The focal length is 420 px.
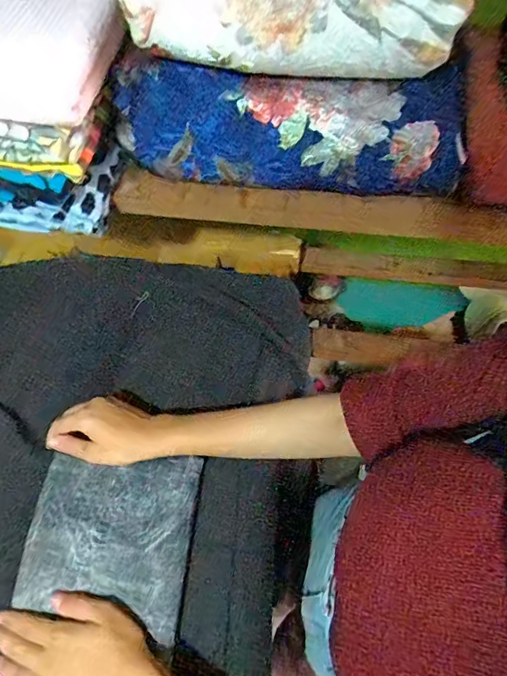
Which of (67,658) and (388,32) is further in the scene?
(67,658)

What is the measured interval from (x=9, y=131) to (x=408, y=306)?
27.56 inches

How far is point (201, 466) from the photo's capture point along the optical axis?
0.457m

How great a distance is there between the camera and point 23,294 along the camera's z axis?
1.977ft

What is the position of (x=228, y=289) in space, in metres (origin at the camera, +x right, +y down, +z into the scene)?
(-0.034, -0.067, 0.583)

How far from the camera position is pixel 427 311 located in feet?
2.700

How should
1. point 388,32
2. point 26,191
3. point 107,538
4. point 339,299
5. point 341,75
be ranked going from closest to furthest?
point 388,32 → point 341,75 → point 26,191 → point 107,538 → point 339,299

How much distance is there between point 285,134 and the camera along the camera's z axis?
33.7cm

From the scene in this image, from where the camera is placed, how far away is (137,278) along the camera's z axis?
1.925 ft

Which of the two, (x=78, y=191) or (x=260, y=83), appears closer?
(x=260, y=83)

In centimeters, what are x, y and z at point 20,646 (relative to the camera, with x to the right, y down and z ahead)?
(-20.4, 27.1, 37.2)

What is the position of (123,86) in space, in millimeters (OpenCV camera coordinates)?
(-107, -208, 349)

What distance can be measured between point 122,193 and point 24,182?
0.279 ft

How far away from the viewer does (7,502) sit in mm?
485

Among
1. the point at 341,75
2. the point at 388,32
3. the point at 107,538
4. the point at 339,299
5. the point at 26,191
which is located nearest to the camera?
the point at 388,32

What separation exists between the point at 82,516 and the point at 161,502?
0.080 meters

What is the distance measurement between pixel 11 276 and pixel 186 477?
39.7cm

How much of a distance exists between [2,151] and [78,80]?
81 millimetres

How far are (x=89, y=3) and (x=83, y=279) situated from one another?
341 mm

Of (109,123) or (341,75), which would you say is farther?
(109,123)

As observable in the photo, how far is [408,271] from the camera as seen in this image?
2.071 feet

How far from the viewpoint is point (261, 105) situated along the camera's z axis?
1.091 ft

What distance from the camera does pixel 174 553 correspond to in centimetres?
41.6
